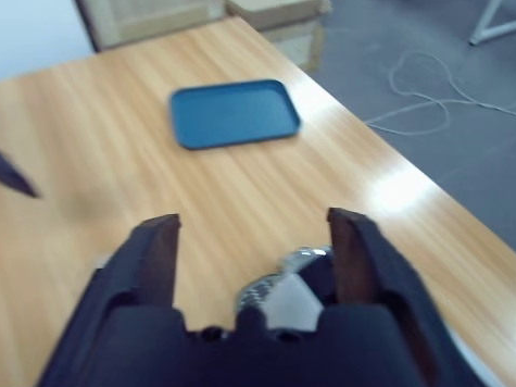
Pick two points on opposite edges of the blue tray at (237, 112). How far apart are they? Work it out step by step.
Actual size ≈ 24.3 cm
Edge pixels: (173, 121), (293, 105)
Size in pixels = √((293 - 173)² + (121 - 105)²) = 121 px
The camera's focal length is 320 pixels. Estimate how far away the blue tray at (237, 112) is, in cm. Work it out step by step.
Distance = focal length · actual size / size in pixels = 320 · 24.3 / 121 = 64.3 cm
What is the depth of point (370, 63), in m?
2.153
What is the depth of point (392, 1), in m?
2.686
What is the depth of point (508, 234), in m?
1.419
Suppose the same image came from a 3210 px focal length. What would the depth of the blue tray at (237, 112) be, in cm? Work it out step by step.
Distance = focal length · actual size / size in pixels = 3210 · 24.3 / 121 = 644.7 cm
